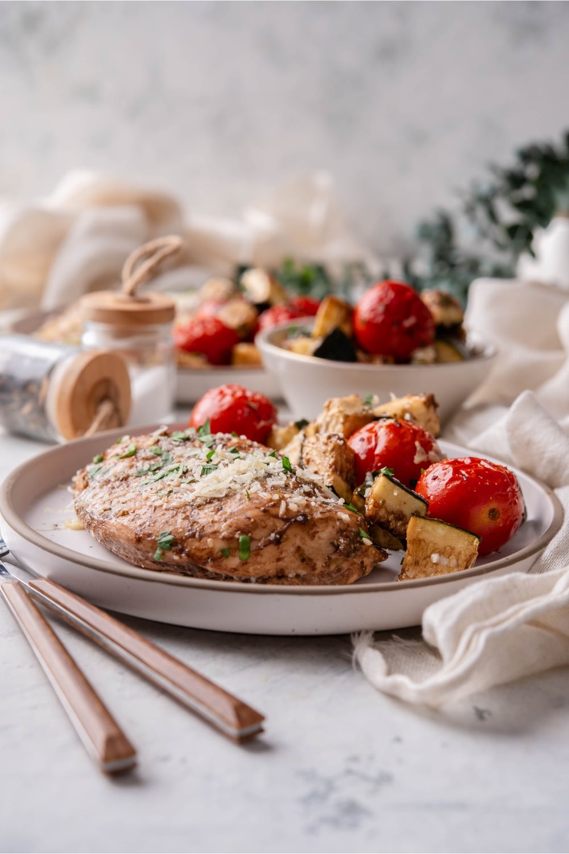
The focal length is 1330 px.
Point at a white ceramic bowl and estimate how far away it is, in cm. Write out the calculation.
Location: (367, 378)
Opposite edges: (266, 366), (480, 380)
Size in pixels = √((480 - 266)² + (380 - 366)²) = 214 px
Physical size ≈ 13.0 cm
Depth = focal length · physical size / size in pixels = 1330 · 13.0 / 214 = 80.8 cm
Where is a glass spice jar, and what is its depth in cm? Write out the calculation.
Location: (139, 332)
Opposite edges: (131, 255), (148, 423)
Size in pixels = √((148 - 131)² + (423 - 255)²) = 169 px
Physical size ≈ 10.7 cm
Depth = focal length · physical size / size in pixels = 1330 · 10.7 / 169 = 84.2 cm
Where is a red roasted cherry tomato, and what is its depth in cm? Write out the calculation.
Location: (474, 499)
Opposite edges: (425, 471), (520, 524)
Size in pixels = √((520 - 425)² + (524 - 471)²) = 109 px
Physical size ≈ 5.1 cm
Depth = focal length · physical size / size in pixels = 1330 · 5.1 / 109 = 62.2 cm
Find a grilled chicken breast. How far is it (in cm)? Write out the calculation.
Location: (219, 512)
Opposite edges: (73, 479), (386, 553)
Size in pixels = √((386 - 73)² + (553 - 479)²) = 322 px
Physical size ≈ 14.3 cm
Depth = focal length · physical size / size in pixels = 1330 · 14.3 / 322 = 59.1 cm
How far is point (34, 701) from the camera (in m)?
0.550
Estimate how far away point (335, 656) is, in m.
0.577
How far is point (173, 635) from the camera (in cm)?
58.4
